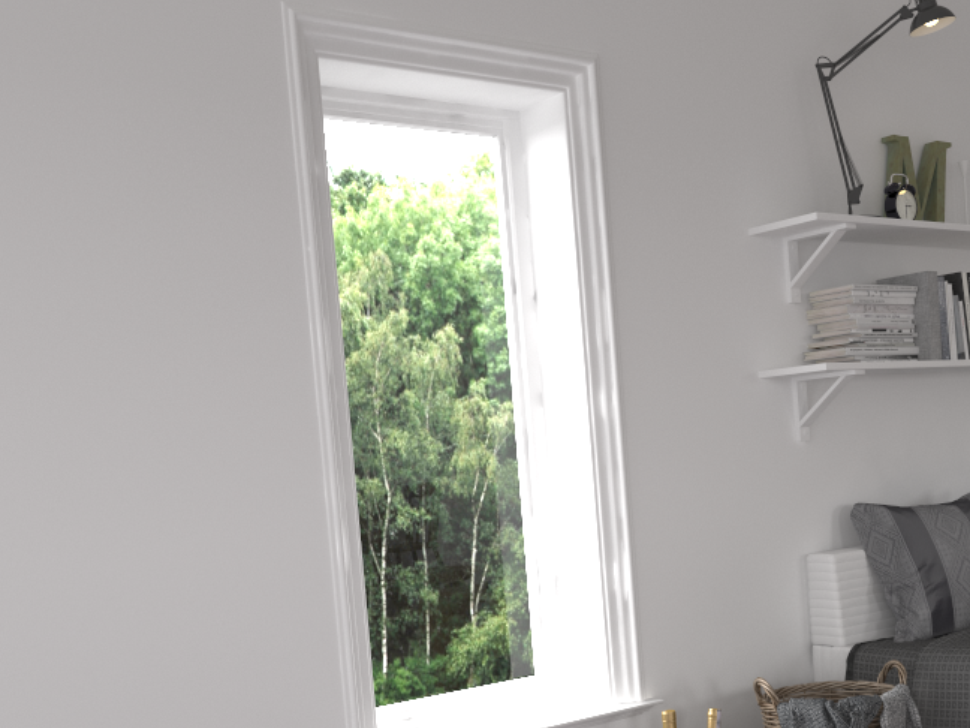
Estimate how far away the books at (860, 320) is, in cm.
402.4
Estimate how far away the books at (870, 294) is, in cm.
399.0
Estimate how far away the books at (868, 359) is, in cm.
400.7
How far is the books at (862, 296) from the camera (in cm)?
400.3
